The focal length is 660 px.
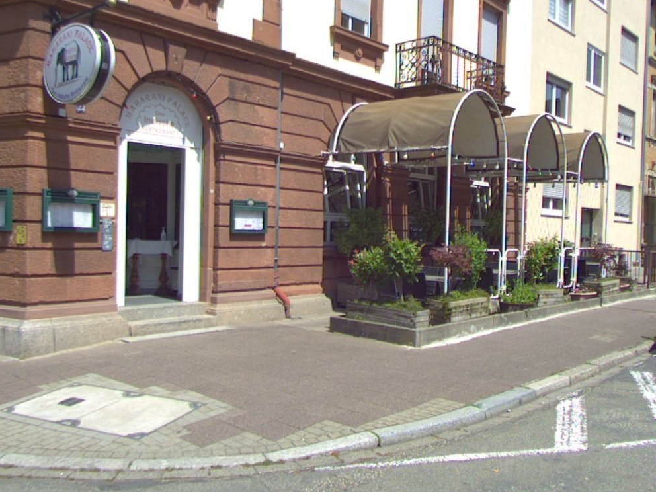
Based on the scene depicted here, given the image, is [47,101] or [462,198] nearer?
[47,101]

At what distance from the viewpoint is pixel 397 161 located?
12.8 m

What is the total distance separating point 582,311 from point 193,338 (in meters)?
7.49

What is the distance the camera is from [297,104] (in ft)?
36.2

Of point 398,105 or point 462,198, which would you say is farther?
point 462,198

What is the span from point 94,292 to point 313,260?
4.28 m

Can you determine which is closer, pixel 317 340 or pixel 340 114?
pixel 317 340

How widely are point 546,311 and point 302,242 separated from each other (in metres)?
4.33

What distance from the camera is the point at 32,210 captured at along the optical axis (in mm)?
7519

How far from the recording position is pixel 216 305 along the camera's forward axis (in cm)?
963

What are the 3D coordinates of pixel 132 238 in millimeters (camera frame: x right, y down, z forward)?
(-3200, -118, 10612)

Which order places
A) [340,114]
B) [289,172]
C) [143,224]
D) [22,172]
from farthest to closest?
[143,224] → [340,114] → [289,172] → [22,172]

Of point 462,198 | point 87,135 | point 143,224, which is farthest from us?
point 462,198

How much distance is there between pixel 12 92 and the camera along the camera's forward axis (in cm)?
751

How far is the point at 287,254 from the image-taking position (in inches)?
434

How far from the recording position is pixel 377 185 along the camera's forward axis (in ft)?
42.8

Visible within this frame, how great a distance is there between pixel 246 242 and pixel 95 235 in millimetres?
2565

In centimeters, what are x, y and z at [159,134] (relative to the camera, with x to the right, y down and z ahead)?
(-241, -153, 927)

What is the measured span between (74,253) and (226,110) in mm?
3130

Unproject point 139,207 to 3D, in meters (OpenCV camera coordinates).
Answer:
(-3.68, -0.72, 12.68)

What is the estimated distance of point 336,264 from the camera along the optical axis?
12239 millimetres

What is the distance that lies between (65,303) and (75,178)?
149cm

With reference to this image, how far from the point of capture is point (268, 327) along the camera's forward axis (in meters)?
9.53
